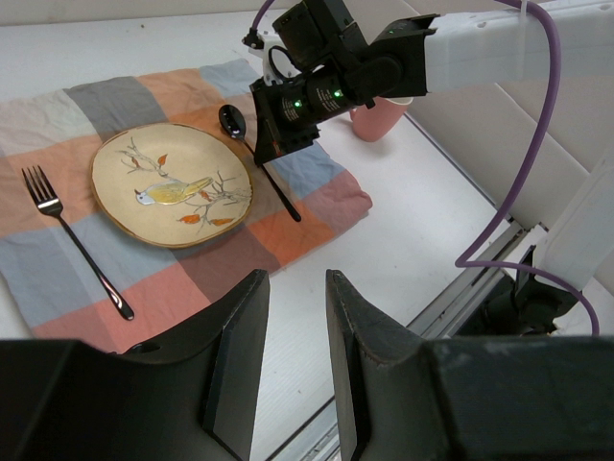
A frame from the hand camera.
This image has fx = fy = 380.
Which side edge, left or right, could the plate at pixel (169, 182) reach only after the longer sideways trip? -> right
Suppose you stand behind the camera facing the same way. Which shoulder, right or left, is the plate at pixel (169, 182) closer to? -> left
